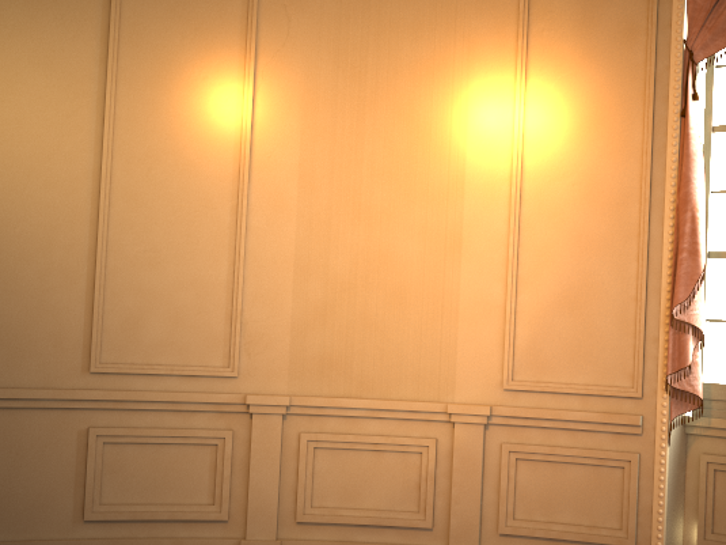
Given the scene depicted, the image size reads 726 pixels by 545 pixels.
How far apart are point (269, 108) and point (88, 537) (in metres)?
2.28

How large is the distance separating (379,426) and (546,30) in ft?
7.05

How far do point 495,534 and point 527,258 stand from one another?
137 centimetres

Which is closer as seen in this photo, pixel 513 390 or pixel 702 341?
pixel 702 341

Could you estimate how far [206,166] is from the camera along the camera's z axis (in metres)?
6.11

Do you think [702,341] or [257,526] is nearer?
[702,341]

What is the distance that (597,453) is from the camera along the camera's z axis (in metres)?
5.72

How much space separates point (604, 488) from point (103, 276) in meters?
2.63

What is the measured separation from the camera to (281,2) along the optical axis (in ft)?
20.3

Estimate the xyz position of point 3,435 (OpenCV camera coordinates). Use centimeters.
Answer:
(-167, 76, 582)

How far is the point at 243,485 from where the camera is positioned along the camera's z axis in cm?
607

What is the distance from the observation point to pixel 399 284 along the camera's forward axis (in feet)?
20.0

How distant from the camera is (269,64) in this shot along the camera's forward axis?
20.2 feet

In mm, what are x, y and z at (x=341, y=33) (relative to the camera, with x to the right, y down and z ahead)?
(-106, -1215, 6170)

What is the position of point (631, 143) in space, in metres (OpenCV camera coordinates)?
(1.30, -0.63, 5.76)

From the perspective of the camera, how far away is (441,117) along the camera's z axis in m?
6.09

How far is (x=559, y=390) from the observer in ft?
19.1

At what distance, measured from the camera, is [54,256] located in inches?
233

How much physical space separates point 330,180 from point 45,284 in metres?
1.46

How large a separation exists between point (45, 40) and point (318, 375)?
2081 mm

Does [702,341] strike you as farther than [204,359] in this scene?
No
